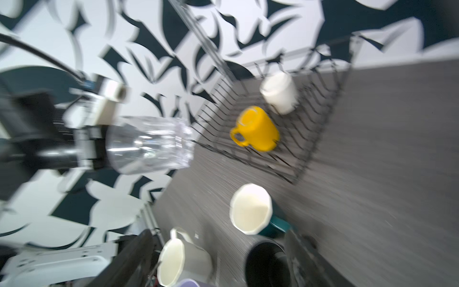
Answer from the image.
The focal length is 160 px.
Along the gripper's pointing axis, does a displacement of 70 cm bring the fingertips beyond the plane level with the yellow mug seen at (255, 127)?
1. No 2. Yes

2.

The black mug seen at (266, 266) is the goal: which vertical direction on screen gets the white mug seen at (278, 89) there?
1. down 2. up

1.

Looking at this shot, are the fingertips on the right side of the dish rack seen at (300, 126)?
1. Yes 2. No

2.

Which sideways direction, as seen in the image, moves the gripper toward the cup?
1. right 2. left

1.

